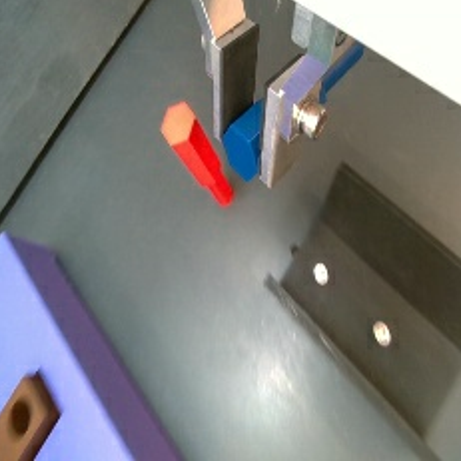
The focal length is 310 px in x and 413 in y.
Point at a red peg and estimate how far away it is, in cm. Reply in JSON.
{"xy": [182, 130], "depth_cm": 18.8}
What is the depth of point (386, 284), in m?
0.225
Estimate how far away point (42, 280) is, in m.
0.266
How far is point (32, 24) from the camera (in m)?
0.321
